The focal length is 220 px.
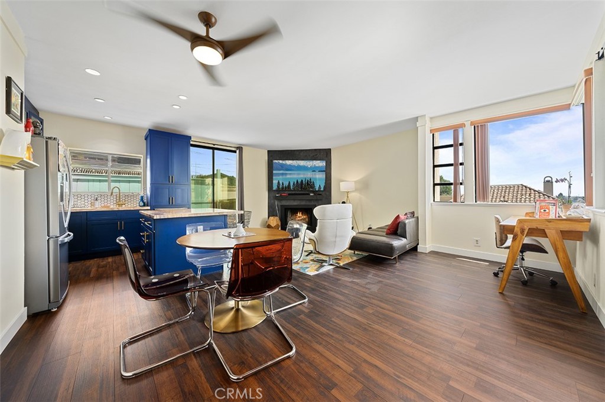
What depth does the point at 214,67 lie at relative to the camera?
97.8 inches

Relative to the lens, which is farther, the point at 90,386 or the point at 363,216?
the point at 363,216

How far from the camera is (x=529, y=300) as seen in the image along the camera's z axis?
7.46ft

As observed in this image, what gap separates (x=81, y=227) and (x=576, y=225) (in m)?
6.69

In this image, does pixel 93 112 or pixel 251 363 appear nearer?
pixel 251 363

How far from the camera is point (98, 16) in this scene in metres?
1.81

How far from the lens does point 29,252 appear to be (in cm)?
204

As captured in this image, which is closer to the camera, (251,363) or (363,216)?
(251,363)

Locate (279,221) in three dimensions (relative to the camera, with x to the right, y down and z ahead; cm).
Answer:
(-71, 62, 671)

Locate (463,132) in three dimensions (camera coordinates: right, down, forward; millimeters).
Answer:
(2902, -1230, 3969)

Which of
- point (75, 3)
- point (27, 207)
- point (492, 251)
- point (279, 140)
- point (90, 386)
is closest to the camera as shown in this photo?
point (90, 386)

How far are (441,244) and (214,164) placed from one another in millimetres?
5709

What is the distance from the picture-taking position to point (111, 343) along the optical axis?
5.45 ft

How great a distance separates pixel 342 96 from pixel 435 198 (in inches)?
113

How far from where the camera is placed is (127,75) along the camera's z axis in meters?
2.67

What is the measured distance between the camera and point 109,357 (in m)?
1.51

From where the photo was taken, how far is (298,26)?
193 cm

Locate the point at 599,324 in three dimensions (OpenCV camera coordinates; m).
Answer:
(2.49, 1.03, 1.84)

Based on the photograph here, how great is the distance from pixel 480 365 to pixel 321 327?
3.54 feet

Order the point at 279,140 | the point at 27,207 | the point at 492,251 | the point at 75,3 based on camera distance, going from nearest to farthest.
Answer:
1. the point at 75,3
2. the point at 27,207
3. the point at 492,251
4. the point at 279,140

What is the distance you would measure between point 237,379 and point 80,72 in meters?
3.66

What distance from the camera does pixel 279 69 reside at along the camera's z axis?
8.40 ft

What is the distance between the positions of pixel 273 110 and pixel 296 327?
3.30 metres
